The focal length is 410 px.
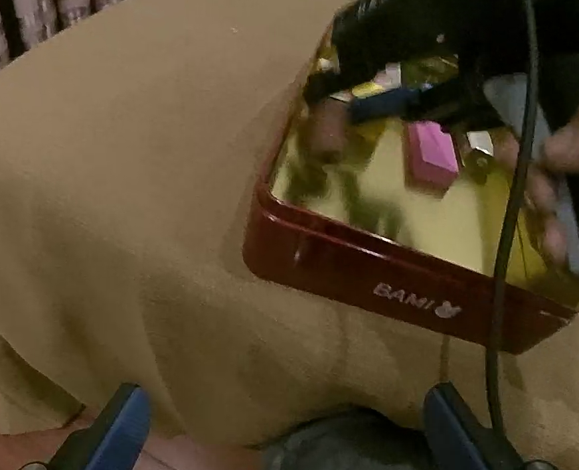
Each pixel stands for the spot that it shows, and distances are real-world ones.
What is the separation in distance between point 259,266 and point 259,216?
34 mm

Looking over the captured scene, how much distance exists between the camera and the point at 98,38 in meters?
0.343

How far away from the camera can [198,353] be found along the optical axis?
0.234m

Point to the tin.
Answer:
[357,260]

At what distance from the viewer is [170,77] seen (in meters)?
0.309

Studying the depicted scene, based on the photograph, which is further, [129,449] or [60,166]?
[60,166]

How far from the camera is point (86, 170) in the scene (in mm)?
237

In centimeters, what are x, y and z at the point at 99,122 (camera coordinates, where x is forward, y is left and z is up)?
(26.6, 13.5, 8.4)

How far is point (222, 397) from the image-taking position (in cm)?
25.8

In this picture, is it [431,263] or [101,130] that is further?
[101,130]

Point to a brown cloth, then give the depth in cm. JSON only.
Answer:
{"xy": [105, 200], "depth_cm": 22.6}

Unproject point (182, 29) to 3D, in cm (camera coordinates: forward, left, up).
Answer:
(36.6, 10.6, 20.9)

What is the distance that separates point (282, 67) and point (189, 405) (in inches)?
11.42

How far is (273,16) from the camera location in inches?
16.22

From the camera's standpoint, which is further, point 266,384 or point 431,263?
point 266,384

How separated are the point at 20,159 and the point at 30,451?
0.608 meters

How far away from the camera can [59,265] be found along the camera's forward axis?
9.81 inches

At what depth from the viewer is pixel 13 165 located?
232 mm

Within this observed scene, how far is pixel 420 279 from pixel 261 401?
0.134 metres
